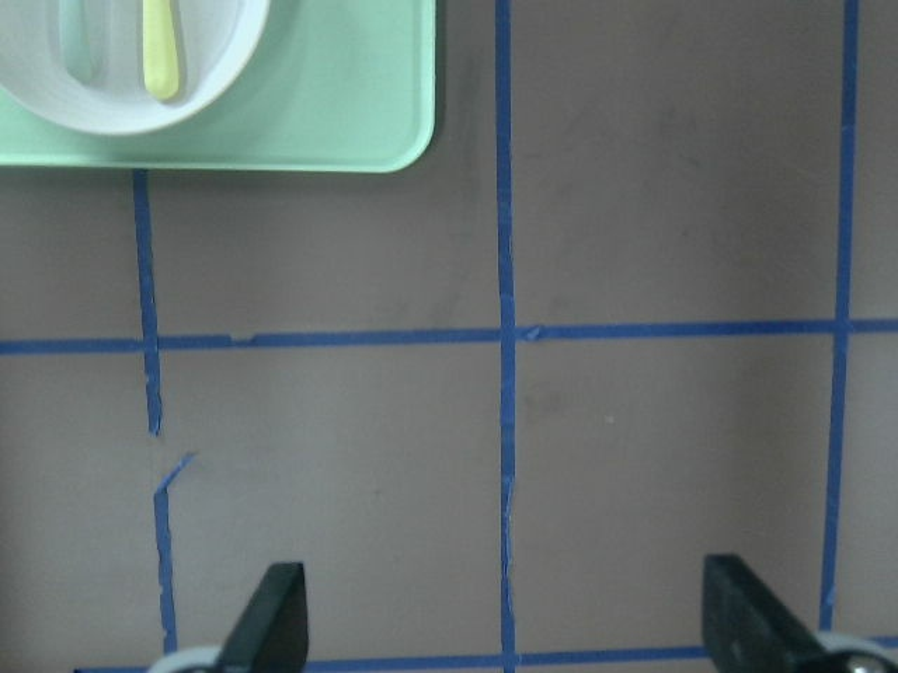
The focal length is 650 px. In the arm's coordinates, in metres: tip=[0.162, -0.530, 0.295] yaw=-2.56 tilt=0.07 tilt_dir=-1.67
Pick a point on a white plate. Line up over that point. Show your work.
White plate: at (219, 31)
Where the gripper would land: (455, 399)
Error right in the picture ≈ -0.146 m
Error up in the picture ≈ 0.244 m
Picture right, in the arm's axes = (cos(yaw), sin(yaw)) = (cos(-2.56), sin(-2.56)) = (-0.836, -0.549)
Picture up, in the arm's axes = (-sin(yaw), cos(yaw)) = (0.549, -0.836)
Move = error right · picture right + error up · picture up = -0.146 · (-0.836, -0.549) + 0.244 · (0.549, -0.836) = (0.256, -0.124) m
Goal = tip + move = (0.162, -0.530) + (0.256, -0.124) = (0.418, -0.654) m
Length of the move = √(0.256² + (-0.124)²) = 0.284 m
Lined up before the move (within 0.02 m)? 0.284 ≥ 0.02, so no
